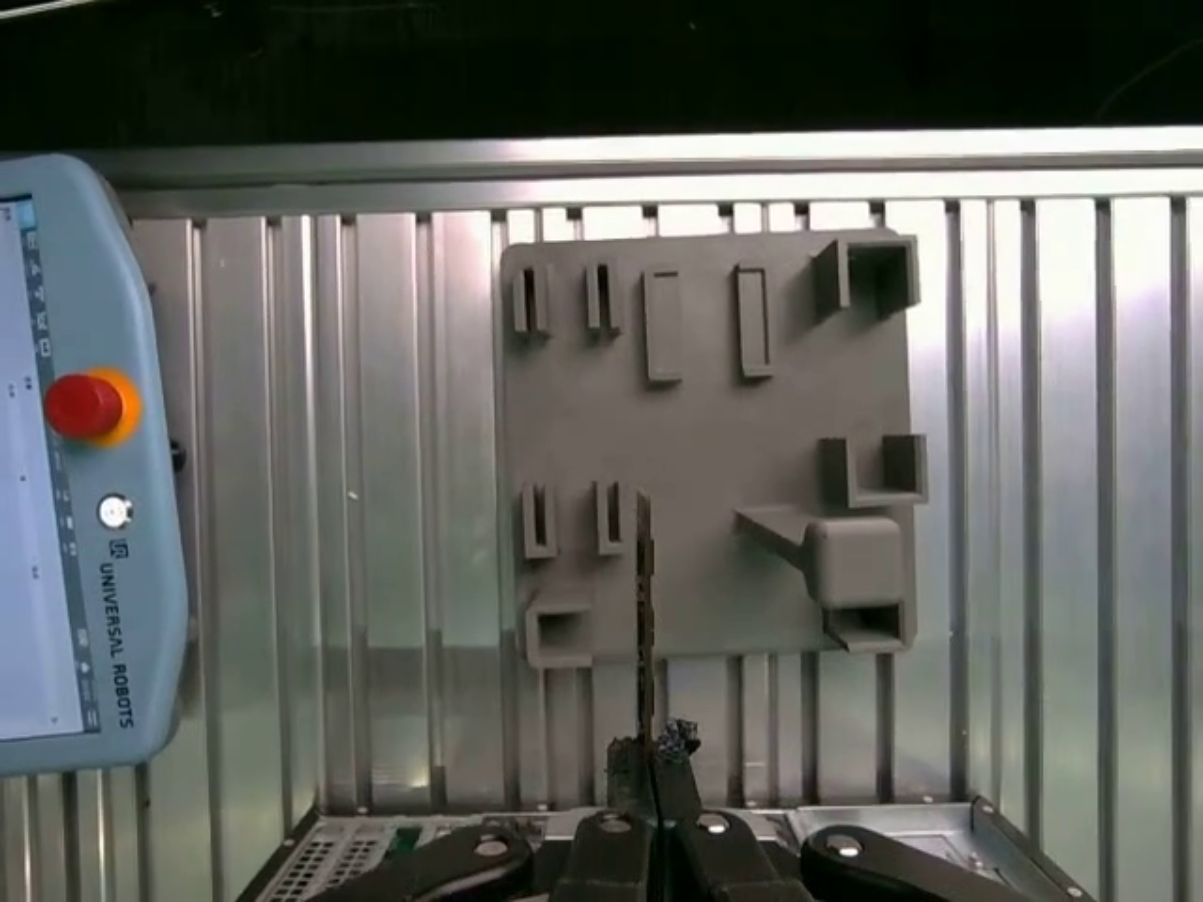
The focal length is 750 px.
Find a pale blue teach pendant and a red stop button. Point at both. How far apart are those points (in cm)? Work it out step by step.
Pale blue teach pendant: at (76, 622), depth ≈ 35.6 cm
Red stop button: at (85, 403), depth ≈ 32.8 cm
Difference in the image plane ≈ 10.7 cm
Depth difference = 35.6 − 32.8 = 2.8 cm
Straight-line distance = √(difference in the image plane² + depth difference²) = √(10.7² + 2.8²) = 11.1 cm
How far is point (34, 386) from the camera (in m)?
0.353
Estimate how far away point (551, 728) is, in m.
0.394
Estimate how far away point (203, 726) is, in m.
0.394
